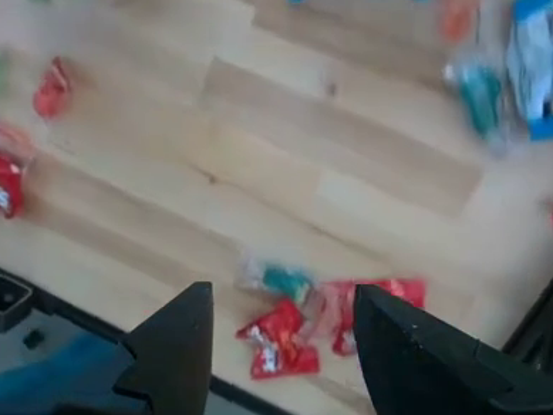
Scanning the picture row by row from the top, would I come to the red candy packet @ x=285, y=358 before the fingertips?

no

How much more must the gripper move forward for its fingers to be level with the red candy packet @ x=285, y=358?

24.4 centimetres

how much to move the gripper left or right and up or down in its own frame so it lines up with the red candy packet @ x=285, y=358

right 1.8 centimetres / down 19.2 centimetres

